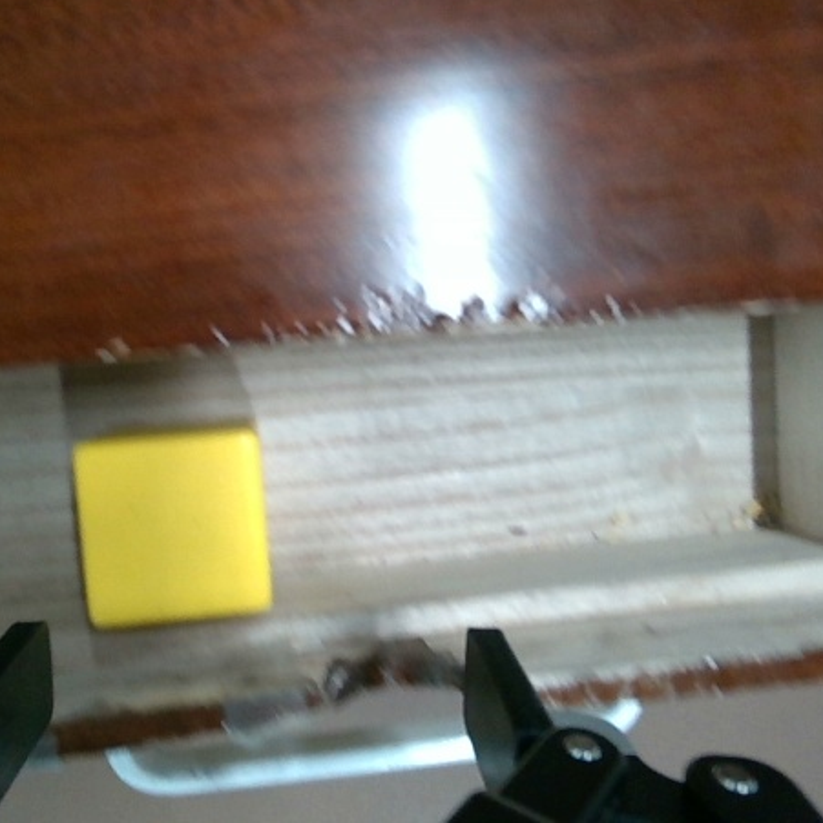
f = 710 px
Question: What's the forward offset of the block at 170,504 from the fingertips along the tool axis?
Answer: 30 millimetres

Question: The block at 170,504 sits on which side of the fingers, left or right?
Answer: Left

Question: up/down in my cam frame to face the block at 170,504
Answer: Up

